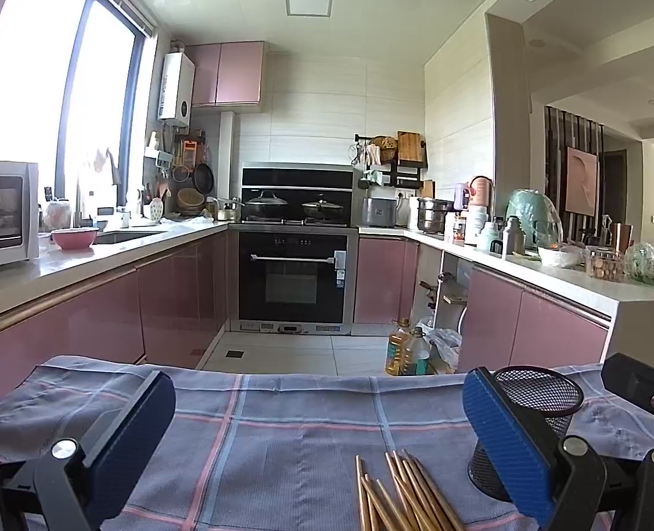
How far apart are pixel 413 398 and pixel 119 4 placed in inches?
93.84

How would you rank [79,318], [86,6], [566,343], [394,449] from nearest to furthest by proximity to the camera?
1. [394,449]
2. [79,318]
3. [566,343]
4. [86,6]

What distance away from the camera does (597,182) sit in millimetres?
3091

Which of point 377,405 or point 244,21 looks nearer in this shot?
point 377,405

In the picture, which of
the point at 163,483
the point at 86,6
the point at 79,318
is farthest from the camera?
the point at 86,6

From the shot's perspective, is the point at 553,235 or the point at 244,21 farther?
the point at 244,21

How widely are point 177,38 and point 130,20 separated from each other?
0.659m

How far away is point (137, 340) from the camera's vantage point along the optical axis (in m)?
1.041

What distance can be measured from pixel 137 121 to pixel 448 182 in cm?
222.5

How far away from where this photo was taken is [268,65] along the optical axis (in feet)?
8.969

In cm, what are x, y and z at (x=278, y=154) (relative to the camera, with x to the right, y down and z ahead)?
(-40.1, -93.3, 287.5)

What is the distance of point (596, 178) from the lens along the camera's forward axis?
3086mm

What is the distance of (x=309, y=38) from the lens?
2426 millimetres

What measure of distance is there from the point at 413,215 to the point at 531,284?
1.553 meters

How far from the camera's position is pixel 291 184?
109.78 inches

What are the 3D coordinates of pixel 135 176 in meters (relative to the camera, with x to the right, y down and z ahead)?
(-1.273, -0.600, 2.094)

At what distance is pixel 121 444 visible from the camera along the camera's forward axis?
0.070m

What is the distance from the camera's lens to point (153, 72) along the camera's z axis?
2.007 m

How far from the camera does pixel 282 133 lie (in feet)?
9.352

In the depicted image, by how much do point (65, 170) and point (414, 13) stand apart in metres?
2.310

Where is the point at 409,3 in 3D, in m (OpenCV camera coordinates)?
(0.532, -1.665, 1.777)

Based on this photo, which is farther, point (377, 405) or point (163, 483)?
point (377, 405)

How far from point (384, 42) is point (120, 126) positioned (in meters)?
2.070
